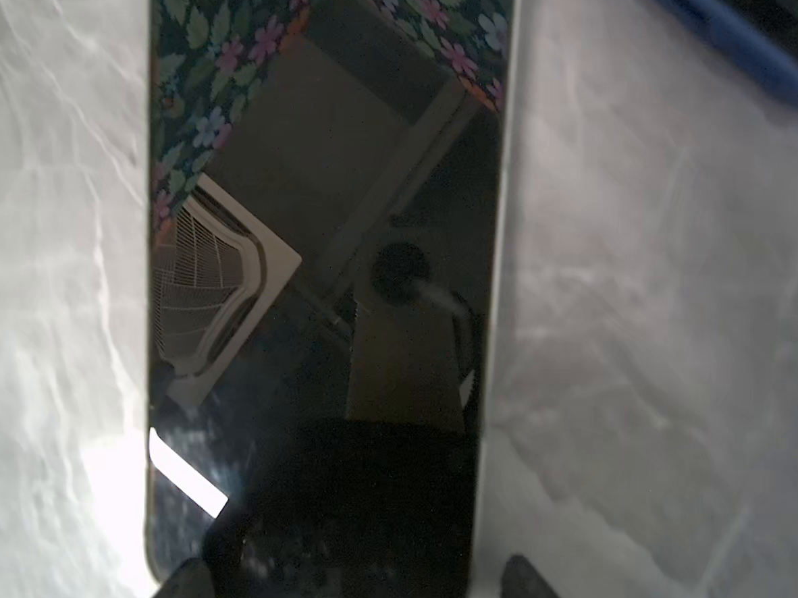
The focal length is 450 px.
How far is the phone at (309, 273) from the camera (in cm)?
9.9
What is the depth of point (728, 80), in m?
0.091
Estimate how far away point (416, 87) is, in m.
0.093
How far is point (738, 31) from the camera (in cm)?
8.5
